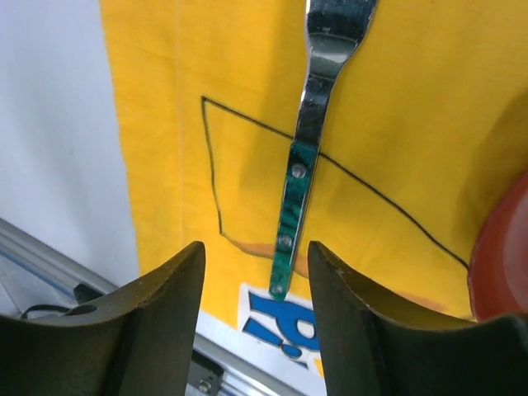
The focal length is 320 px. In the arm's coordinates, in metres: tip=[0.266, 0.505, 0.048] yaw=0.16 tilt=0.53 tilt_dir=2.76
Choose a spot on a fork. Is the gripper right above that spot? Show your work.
Fork: pixel (336, 24)
Spot straight below the gripper: (276, 217)
Offset right in the image ≈ 0.017 m
Offset up in the image ≈ 0.089 m
Image right, in the arm's axes = (cos(yaw), sin(yaw)) = (cos(0.16), sin(0.16)) = (0.987, 0.159)
Image up, in the arm's axes = (-sin(yaw), cos(yaw)) = (-0.159, 0.987)
Move = offset right × image right + offset up × image up = 0.017 × (0.987, 0.159) + 0.089 × (-0.159, 0.987) = (0.003, 0.091) m
Goal = tip + move = (0.266, 0.505) + (0.003, 0.091) = (0.269, 0.596) m
Length of the move = √(0.003² + 0.091²) = 0.091 m
Lined up (within 0.02 m)? 0.091 ≥ 0.02, so no
